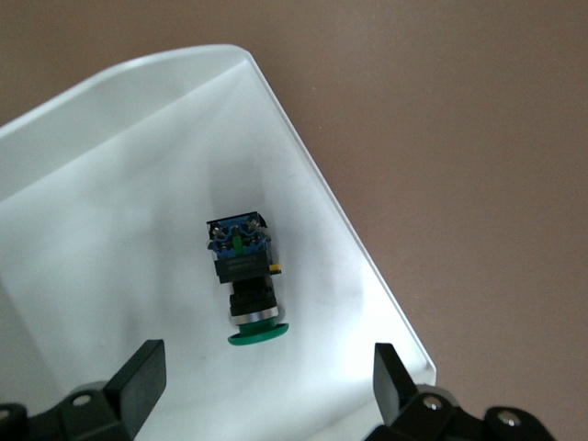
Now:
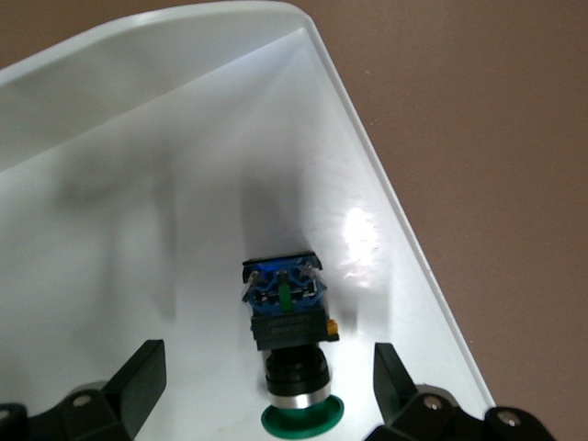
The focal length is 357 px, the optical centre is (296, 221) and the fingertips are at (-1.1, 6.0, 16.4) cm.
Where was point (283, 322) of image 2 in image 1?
[237, 261]
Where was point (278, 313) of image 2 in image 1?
[233, 256]
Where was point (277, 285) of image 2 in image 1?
[232, 236]
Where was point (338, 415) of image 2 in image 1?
[283, 327]
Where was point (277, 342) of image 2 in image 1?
[233, 276]
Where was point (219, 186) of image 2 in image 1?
[192, 175]
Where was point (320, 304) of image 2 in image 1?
[263, 247]
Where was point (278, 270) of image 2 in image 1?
[232, 226]
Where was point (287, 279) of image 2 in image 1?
[238, 232]
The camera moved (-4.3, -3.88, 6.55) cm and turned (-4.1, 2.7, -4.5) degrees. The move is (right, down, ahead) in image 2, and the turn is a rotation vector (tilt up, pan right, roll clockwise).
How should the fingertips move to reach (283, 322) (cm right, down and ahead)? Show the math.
Match in image 1: (237, 261)
Lens distortion: small
Without the rotation = (237, 261) rotated by (4.1, -2.7, 4.5) degrees = (218, 230)
Disparity in y = 230 - 322 = -92 px
Pixels from centre = 230 - 221 = 9 px
Depth = (focal length * move down - pixels from centre * move ahead) / disparity = (357 * (-3.88) - 9 * 6.55) / (-92) = (-1385.16 - 58.95) / (-92) = -1444.11 / (-92) = 15.7 cm
Right of the camera = (x - centre x) * depth / focal length = (283 - 296) * 15.7 / 357 = -0.6 cm
Down from the camera = (y - centre y) * depth / focal length = (322 - 221) * 15.7 / 357 = 4.4 cm
Offset = (right, down, depth) - fingertips = (-0.6, 4.4, 15.7) - (-1.1, 6.0, 16.4) = (0.5, -1.6, -0.7) cm
Between the fingers? maybe
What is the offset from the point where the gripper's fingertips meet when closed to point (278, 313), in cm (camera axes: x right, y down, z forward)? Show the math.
Match in image 1: (233, 256)
Lens distortion: small
Without the rotation = (233, 256) rotated by (4.1, -2.7, 4.5) degrees = (214, 225)
Disparity in y = 225 - 313 = -88 px
Pixels from centre = 225 - 221 = 4 px
Depth = (focal length * move down - pixels from centre * move ahead) / disparity = (357 * (-3.88) - 4 * 6.55) / (-88) = (-1385.16 - 26.2) / (-88) = -1411.36 / (-88) = 16.0 cm
Right of the camera = (x - centre x) * depth / focal length = (278 - 296) * 16.0 / 357 = -0.8 cm
Down from the camera = (y - centre y) * depth / focal length = (313 - 221) * 16.0 / 357 = 4.1 cm
Offset = (right, down, depth) - fingertips = (-0.8, 4.1, 16.0) - (-1.1, 6.0, 16.4) = (0.3, -1.9, -0.4) cm
Between the fingers? no
